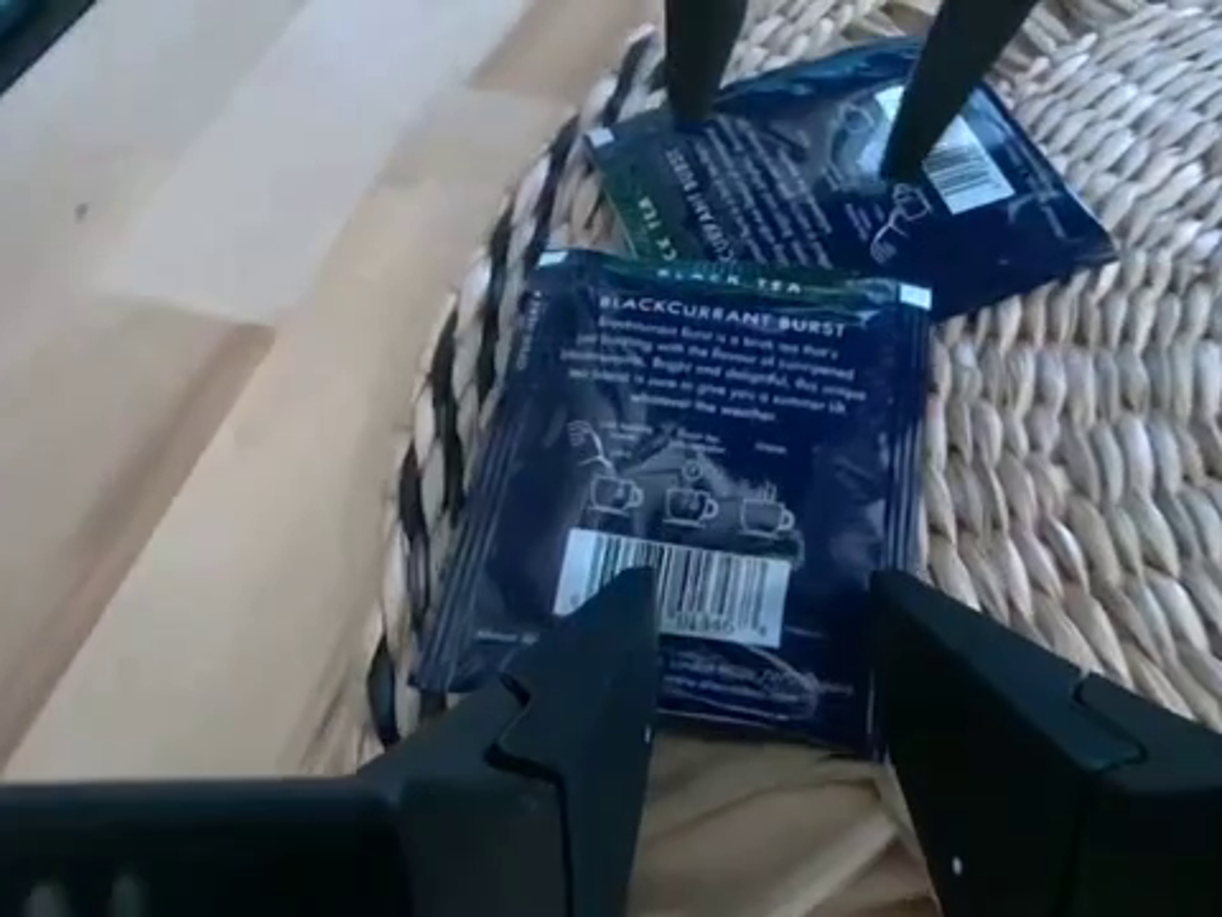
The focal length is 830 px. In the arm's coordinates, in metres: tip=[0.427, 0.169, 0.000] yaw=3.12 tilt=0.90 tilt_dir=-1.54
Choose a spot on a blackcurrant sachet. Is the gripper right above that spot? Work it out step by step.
Blackcurrant sachet: at (696, 434)
Going straight down, the gripper lands at: (777, 602)
Gap right in the image ≈ -0.011 m
Gap up in the image ≈ 0.025 m
Image right, in the arm's axes = (cos(yaw), sin(yaw)) = (cos(3.12), sin(3.12)) = (-1.000, 0.022)
Image up, in the arm's axes = (-sin(yaw), cos(yaw)) = (-0.022, -1.000)
Move = gap right · image right + gap up · image up = -0.011 · (-1.000, 0.022) + 0.025 · (-0.022, -1.000) = (0.010, -0.025) m
New position = tip + move = (0.427, 0.169) + (0.010, -0.025) = (0.437, 0.144) m
Distance to move = √(0.010² + (-0.025)²) = 0.027 m
Lined up (within 0.02 m)? 0.027 ≥ 0.02, so no
